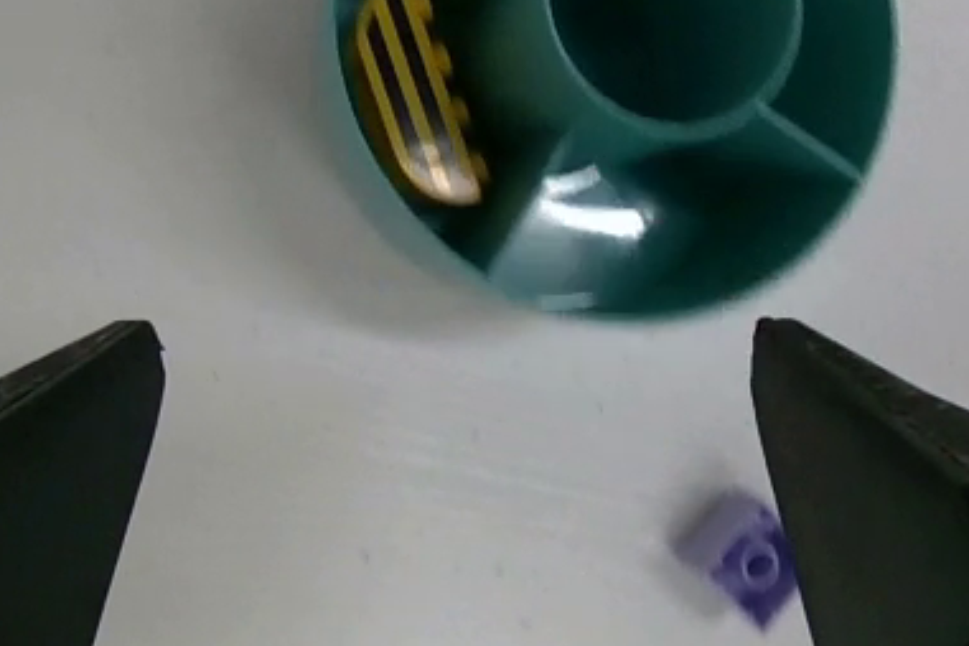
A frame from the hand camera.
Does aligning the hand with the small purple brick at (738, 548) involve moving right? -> yes
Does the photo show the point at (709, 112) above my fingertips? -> yes
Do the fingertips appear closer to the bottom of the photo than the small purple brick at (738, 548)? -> no
